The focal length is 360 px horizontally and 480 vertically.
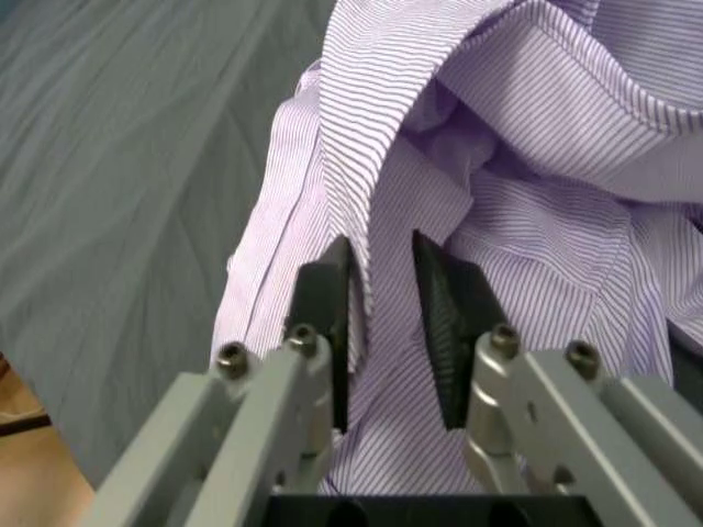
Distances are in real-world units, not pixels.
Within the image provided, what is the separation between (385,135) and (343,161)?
0.066 ft

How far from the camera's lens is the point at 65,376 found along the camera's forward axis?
344 mm

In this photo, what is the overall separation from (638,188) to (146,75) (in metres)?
0.609

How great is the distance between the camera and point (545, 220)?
0.596 ft

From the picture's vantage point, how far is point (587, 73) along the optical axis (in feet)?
0.461

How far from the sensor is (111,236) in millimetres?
405

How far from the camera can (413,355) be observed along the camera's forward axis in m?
0.151

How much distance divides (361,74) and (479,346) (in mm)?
99

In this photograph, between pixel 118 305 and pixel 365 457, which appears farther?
pixel 118 305

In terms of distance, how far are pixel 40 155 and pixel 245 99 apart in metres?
0.353

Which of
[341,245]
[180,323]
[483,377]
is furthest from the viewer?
[180,323]

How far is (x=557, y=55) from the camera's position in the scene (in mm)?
146

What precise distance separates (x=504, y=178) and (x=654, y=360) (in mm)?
91

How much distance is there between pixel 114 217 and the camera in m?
0.417

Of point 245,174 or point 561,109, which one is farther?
point 245,174

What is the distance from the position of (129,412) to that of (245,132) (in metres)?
0.244

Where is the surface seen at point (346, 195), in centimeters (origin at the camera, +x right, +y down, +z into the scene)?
(0.0, -2.0, 13.8)

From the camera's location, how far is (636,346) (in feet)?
0.517

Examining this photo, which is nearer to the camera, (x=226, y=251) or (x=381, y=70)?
(x=381, y=70)

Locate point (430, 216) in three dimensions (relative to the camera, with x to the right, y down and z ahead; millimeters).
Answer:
(39, -18, 170)

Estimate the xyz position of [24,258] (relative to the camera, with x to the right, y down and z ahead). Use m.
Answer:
(-0.402, -0.007, 0.441)

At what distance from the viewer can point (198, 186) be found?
1.287 ft

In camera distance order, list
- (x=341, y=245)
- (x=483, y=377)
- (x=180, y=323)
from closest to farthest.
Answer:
1. (x=483, y=377)
2. (x=341, y=245)
3. (x=180, y=323)
